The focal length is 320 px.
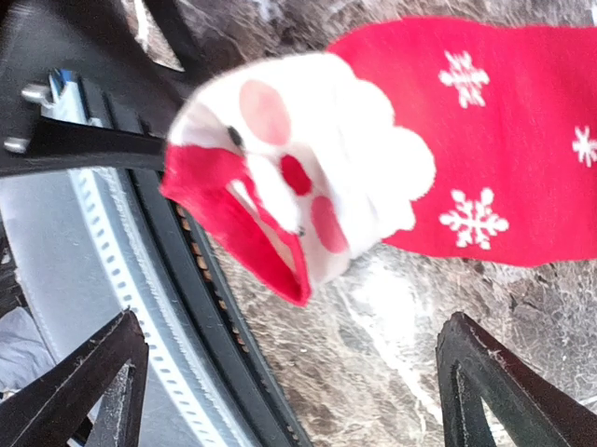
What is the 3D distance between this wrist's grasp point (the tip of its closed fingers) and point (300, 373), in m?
0.075

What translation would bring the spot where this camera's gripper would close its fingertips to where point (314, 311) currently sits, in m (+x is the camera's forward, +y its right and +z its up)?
(0.059, 0.012, 0.008)

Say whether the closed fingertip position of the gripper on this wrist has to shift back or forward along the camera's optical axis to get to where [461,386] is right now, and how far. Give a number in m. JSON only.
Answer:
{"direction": "back", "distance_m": 0.020}

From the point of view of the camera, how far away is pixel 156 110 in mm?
90

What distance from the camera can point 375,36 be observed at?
10.4 centimetres

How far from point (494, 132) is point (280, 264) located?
94 millimetres

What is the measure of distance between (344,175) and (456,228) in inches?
1.88

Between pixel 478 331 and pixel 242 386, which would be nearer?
pixel 478 331

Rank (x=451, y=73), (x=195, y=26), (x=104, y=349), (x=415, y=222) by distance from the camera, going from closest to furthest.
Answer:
1. (x=104, y=349)
2. (x=451, y=73)
3. (x=415, y=222)
4. (x=195, y=26)

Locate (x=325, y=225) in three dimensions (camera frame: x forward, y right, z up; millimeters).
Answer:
(119, 13, -1)

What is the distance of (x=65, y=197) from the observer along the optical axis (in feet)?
0.895

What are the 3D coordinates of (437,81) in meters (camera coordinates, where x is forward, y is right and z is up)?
(0.099, 0.053, 0.051)

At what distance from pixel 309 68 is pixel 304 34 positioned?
0.036m

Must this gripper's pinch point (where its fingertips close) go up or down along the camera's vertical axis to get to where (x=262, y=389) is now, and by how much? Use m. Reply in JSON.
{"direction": "down", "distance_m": 0.051}

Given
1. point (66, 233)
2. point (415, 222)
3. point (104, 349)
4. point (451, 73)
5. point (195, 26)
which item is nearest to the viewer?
point (104, 349)

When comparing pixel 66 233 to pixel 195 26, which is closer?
pixel 195 26

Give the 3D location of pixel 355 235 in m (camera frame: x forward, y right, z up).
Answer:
(0.123, 0.026, -0.005)

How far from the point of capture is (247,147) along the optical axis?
113 millimetres

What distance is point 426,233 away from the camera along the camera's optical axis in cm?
11.6

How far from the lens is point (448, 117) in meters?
0.101

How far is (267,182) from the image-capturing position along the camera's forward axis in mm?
112

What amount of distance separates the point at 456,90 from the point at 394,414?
6.00 inches

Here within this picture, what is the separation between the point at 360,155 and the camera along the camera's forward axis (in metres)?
0.118

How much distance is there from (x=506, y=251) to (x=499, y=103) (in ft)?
0.180

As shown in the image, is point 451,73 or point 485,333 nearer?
point 485,333

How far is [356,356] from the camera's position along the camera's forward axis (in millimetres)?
145

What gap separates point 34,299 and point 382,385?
1.810 feet
